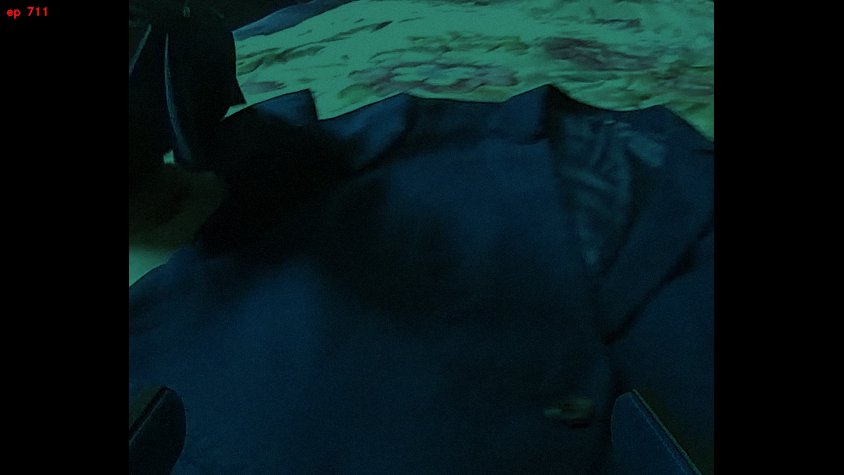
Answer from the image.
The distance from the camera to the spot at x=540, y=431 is 7.6 inches.
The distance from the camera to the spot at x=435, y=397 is 8.3 inches.
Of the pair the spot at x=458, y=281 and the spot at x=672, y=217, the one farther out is the spot at x=672, y=217.
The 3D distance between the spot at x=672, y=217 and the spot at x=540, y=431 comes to 8.0 inches.
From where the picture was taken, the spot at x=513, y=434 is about 7.6 inches away.
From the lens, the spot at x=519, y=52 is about 32.7 inches away.
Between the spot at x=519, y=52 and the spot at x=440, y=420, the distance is 29.6 inches.
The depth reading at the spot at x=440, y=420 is 7.9 inches.
